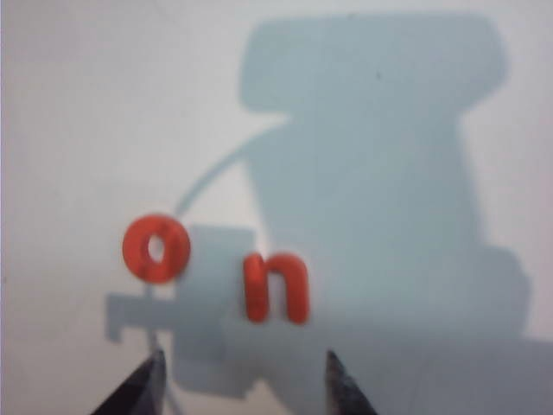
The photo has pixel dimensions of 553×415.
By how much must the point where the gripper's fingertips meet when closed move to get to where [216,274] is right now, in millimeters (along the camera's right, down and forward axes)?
(-15, -12, 48)

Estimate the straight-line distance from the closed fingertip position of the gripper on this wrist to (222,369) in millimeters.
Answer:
58

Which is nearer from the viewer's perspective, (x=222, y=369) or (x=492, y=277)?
(x=492, y=277)

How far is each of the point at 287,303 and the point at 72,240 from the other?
8.8 cm

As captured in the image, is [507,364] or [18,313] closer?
[507,364]

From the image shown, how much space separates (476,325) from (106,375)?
0.456 ft

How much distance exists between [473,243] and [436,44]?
0.206 ft

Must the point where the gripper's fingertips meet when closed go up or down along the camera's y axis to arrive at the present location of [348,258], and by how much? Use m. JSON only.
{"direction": "up", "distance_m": 0.019}

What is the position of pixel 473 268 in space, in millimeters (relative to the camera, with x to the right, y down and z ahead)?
(61, 20, 126)

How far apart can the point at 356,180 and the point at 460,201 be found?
0.108 feet

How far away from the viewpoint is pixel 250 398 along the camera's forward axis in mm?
146

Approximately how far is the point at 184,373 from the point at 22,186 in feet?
0.318

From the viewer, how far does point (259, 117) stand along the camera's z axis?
0.134 m

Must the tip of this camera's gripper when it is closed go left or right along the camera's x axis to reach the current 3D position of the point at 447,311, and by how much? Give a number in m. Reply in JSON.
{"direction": "right", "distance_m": 0.063}

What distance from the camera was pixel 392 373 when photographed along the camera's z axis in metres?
0.135

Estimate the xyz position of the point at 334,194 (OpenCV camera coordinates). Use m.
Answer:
(0.018, -0.004, 0.132)

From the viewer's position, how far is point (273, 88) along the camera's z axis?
0.132 m

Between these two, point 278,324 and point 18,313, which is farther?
point 18,313

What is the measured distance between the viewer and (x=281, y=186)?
0.444ft

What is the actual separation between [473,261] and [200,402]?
0.111m

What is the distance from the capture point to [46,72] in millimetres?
148

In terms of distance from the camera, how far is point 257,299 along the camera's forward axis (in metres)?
0.138

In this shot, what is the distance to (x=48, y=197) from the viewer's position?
0.505 feet

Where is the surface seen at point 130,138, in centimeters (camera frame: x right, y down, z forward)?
(-5.5, -2.5, 14.4)

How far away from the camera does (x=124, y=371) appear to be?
6.13 inches
